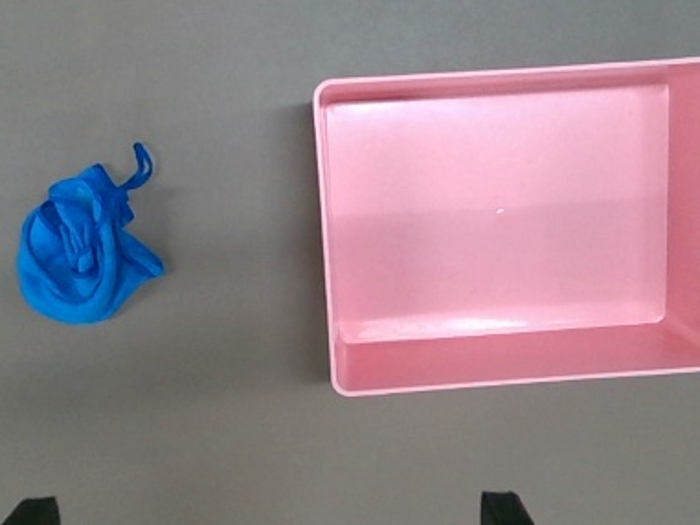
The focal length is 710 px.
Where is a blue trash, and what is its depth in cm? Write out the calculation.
Location: (83, 256)
Opposite edges: (80, 173), (96, 321)
Size in the image = √((96 − 80)² + (321 − 173)²) = 149 px
Physical size ≈ 12.2 cm
Distance from the camera = focal length × physical size / size in the image = 710 × 12.2 / 149 = 58.1 cm
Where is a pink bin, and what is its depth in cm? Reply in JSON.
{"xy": [528, 224], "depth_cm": 62.7}
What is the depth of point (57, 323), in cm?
64.1
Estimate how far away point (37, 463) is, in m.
0.664
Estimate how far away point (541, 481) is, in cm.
66.9
